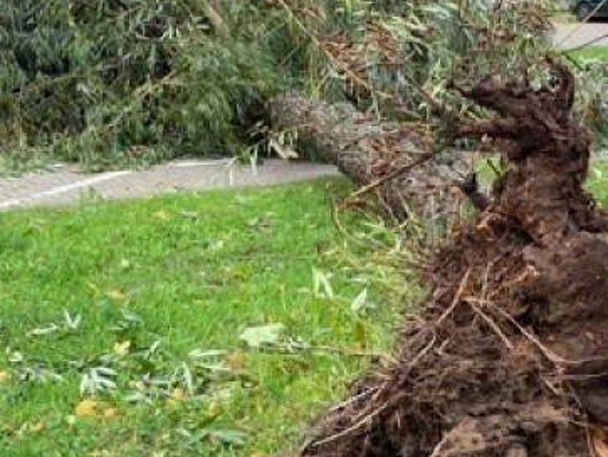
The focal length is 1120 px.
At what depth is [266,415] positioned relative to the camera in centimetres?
389

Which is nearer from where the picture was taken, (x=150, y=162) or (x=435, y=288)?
(x=435, y=288)

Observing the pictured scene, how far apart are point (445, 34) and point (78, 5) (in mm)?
3301

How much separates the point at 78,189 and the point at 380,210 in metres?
5.15

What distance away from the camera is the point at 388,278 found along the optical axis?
126 inches

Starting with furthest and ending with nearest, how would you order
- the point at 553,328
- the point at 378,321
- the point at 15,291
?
the point at 15,291
the point at 378,321
the point at 553,328

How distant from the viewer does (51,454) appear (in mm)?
3674

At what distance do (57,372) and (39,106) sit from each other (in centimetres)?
623

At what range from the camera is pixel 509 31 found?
8.70m

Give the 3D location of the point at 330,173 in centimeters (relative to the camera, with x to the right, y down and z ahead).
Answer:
(21, -43, 905)

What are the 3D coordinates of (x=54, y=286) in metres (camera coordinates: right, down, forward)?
(-1.27, 0.30, 5.68)

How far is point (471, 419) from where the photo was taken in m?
2.34

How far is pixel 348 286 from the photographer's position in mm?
5147

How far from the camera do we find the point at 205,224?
23.4ft

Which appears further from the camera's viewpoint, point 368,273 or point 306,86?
point 306,86

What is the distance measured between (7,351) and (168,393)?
894 mm

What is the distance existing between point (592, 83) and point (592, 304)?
7.51 meters

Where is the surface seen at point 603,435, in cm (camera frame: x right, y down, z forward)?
(65, 45, 239)

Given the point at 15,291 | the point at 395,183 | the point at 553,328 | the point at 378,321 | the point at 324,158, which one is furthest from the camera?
the point at 324,158

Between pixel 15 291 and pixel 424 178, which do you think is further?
pixel 15 291

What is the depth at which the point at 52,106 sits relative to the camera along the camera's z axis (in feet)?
33.8

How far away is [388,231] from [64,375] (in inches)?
69.2

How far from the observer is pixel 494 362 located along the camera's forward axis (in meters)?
2.37
